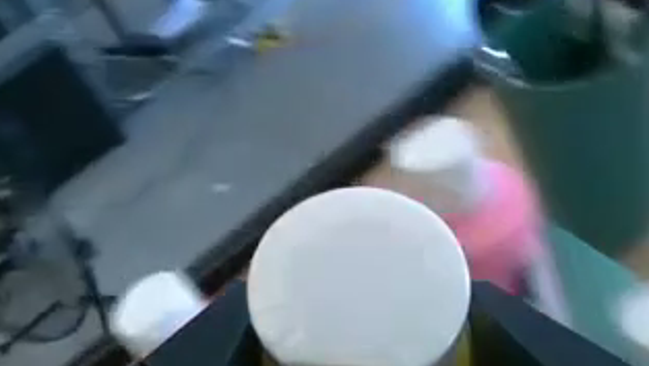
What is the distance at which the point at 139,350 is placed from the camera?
0.210m

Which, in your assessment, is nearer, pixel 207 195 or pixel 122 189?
pixel 207 195

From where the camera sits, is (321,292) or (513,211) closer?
(321,292)

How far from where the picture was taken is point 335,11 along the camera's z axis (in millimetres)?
3008

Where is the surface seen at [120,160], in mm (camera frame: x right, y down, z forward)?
(-843, -94, 2732)

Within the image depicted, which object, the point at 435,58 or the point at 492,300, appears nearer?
the point at 492,300

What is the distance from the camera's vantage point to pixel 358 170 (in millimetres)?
503

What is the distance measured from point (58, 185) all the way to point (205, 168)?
76.9 centimetres

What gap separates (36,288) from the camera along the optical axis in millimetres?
1782

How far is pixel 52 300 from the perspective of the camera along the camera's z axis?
182.0cm

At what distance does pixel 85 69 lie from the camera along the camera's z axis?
2.774m

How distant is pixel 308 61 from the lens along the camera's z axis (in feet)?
8.949

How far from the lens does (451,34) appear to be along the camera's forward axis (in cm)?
243.8

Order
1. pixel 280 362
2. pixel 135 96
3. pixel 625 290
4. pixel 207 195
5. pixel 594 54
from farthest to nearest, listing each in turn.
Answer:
pixel 135 96 → pixel 207 195 → pixel 594 54 → pixel 625 290 → pixel 280 362

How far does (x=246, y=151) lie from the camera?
2367 mm

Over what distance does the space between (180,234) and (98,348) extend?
5.612 feet

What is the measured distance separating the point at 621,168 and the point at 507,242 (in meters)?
0.131

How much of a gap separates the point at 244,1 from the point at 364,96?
1510 millimetres

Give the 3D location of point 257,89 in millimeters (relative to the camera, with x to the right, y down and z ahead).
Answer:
(-275, -376, 2712)

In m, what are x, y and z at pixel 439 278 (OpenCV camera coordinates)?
(0.014, 0.011, 0.081)

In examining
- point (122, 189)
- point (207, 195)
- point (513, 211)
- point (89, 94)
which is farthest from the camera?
point (89, 94)

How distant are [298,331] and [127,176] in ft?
8.619

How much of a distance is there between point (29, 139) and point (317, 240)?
2.825 m
